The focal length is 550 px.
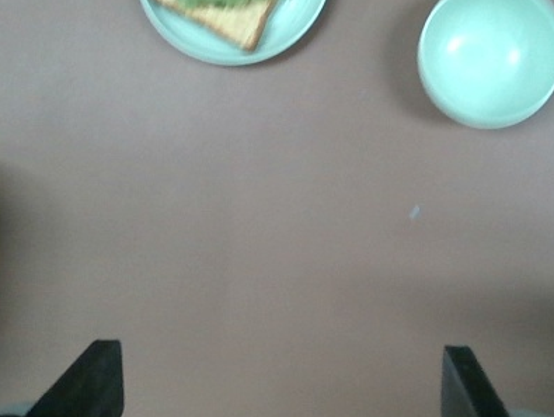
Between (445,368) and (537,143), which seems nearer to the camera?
(445,368)

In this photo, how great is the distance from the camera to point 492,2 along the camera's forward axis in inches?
19.75

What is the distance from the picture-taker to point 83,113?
586mm

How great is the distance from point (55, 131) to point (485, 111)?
44.9cm

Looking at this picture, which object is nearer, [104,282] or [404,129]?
[404,129]

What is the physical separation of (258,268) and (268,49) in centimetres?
22.8

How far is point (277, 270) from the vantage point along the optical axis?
58.4 centimetres

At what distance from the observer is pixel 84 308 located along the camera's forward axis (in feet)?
2.00

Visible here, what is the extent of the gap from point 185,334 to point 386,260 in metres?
0.23

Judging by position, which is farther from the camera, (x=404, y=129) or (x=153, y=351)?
(x=153, y=351)

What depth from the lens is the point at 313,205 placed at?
0.57m

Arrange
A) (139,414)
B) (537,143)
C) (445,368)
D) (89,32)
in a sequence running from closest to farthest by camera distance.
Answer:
(445,368), (537,143), (89,32), (139,414)

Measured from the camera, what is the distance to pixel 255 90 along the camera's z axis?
56.4 centimetres

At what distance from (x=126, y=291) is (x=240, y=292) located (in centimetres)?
12.3

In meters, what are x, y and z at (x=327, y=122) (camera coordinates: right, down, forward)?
(0.053, -0.089, 0.560)

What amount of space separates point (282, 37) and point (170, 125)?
15.0cm

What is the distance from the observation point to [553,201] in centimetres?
54.4

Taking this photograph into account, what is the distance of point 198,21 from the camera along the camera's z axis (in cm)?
54.3

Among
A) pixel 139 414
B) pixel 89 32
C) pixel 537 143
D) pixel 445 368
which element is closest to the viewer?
pixel 445 368

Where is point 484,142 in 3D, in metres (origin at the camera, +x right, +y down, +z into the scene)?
(0.215, -0.068, 0.545)

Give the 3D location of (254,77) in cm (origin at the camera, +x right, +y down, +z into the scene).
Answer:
(-2.3, -13.6, 56.3)

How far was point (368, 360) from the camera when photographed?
0.58m

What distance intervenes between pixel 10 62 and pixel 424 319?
517mm
